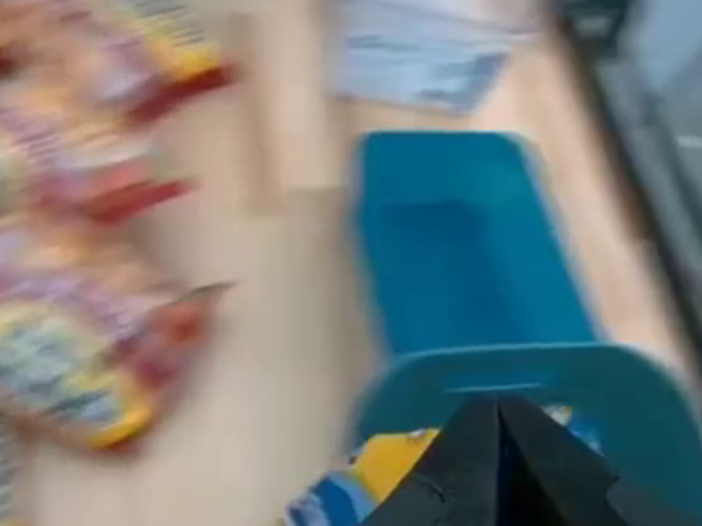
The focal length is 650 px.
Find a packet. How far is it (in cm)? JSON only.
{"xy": [51, 321], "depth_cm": 31.1}
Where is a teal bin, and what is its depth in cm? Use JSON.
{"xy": [597, 379], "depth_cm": 34.7}
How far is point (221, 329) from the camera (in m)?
0.40
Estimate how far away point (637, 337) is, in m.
0.50
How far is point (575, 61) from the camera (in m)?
0.63
